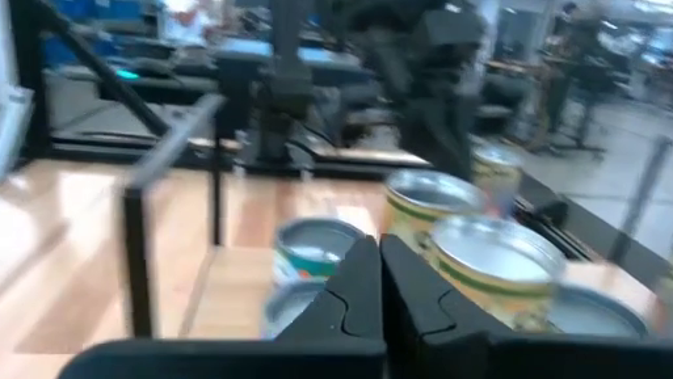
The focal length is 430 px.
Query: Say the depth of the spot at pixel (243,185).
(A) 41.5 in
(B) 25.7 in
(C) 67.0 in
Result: B
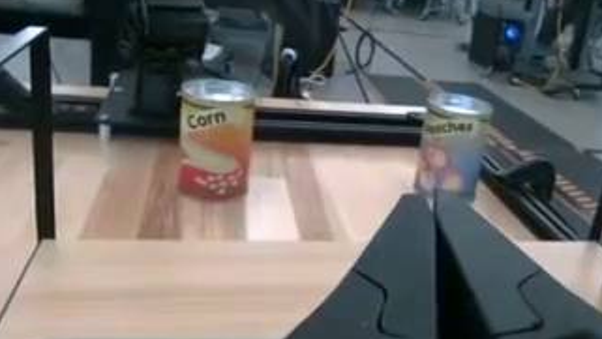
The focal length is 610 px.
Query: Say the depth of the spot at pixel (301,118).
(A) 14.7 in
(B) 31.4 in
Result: B
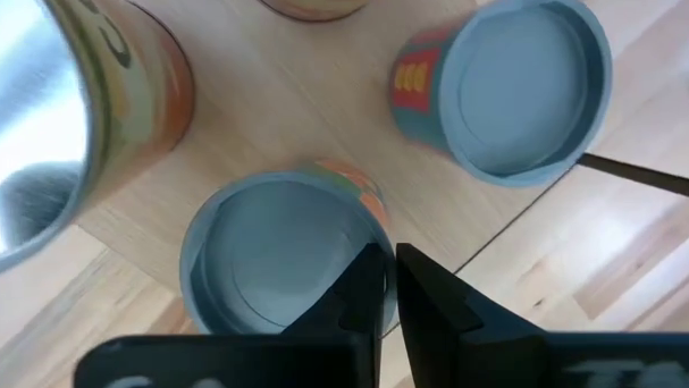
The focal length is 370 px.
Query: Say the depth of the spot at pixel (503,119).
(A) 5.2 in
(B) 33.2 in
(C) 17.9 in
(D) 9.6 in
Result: A
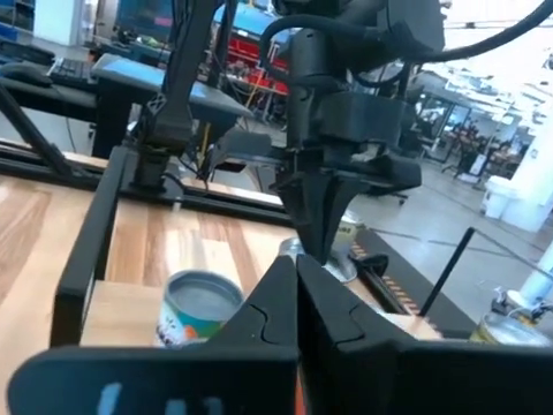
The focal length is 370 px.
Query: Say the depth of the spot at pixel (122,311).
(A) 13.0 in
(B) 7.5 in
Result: A
